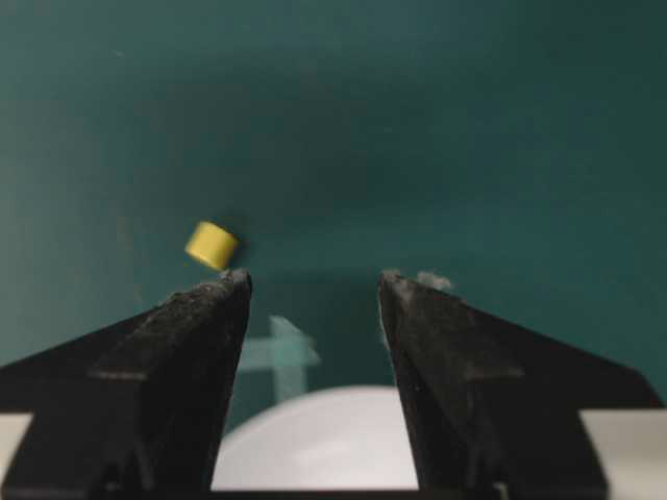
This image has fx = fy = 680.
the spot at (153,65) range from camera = 29.4 cm
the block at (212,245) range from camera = 26.2 cm
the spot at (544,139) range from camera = 30.6 cm
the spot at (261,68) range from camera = 29.9 cm
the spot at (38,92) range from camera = 28.7 cm
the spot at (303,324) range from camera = 28.1 cm
